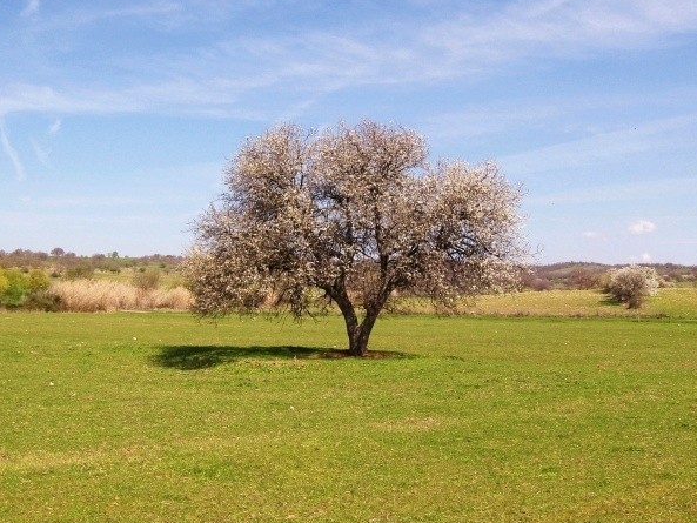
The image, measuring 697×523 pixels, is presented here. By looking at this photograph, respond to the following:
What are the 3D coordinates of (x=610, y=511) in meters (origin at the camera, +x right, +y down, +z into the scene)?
(4.12, 3.94, 12.39)

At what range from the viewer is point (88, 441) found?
18.4 metres

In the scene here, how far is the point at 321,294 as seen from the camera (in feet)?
121

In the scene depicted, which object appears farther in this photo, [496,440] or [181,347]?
[181,347]

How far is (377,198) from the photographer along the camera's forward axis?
1353 inches

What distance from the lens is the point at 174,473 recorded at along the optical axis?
49.8 feet

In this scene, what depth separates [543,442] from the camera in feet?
60.1

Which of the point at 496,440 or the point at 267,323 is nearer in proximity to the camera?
the point at 496,440

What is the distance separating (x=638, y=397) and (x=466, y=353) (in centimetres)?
1821

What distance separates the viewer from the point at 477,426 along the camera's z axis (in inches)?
810

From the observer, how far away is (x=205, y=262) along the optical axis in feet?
112

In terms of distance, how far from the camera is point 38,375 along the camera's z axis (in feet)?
101

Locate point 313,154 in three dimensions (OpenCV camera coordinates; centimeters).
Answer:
(-162, -491, 3532)

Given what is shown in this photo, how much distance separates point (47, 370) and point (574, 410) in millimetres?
21298

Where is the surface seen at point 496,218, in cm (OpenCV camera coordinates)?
(658, -194, 3457)

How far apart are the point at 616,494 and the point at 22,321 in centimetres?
6877

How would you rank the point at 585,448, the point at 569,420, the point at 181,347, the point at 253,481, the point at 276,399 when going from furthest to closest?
the point at 181,347
the point at 276,399
the point at 569,420
the point at 585,448
the point at 253,481

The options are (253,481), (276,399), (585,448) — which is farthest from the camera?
(276,399)

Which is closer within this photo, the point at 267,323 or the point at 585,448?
the point at 585,448

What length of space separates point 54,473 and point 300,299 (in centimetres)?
1982

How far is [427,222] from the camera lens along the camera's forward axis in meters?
34.1

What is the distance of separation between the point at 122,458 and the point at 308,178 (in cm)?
2066

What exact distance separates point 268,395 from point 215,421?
16.4ft
